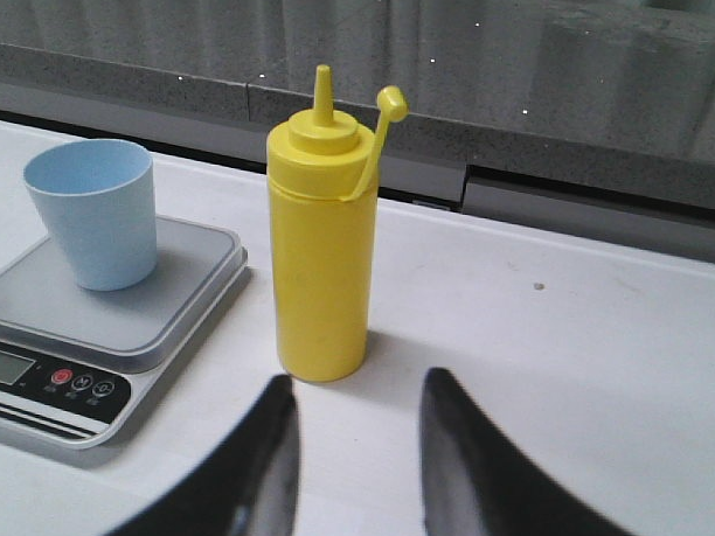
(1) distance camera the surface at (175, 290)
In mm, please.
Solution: Depth: 400mm.
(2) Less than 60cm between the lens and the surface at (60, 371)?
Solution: yes
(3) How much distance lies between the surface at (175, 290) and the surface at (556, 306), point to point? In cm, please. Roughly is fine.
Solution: It's about 29cm.
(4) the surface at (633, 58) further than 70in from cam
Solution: no
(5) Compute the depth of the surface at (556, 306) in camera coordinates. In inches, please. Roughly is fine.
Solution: Looks like 18in.
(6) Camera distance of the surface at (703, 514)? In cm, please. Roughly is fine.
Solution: That's 33cm.
